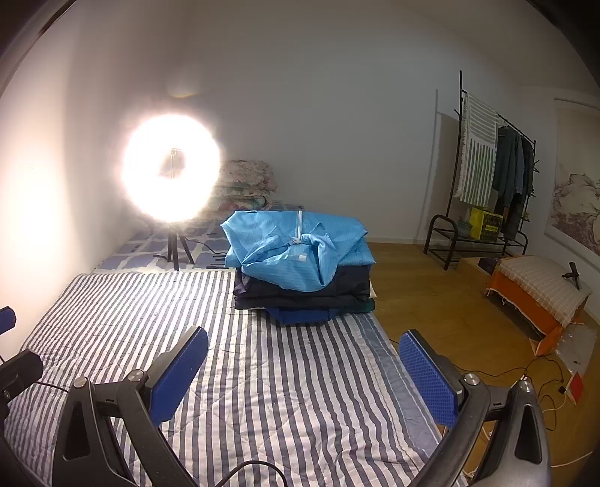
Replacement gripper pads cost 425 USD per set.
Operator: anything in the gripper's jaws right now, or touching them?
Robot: no, nothing between the jaws
Operator: What's the range from the camera to the spot at (429,419)? Answer in centimetres.
Robot: Looks like 28.1 centimetres.
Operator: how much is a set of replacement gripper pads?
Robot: A set of replacement gripper pads costs 425 USD.
Operator: Please tell me whether the tripod at (173,169) or the striped bed cover at (262,374) is farther from the camera.
Robot: It's the tripod.
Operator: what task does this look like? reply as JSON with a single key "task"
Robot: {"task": "folding and stacking clothes on a bed"}
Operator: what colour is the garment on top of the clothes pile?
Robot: light blue
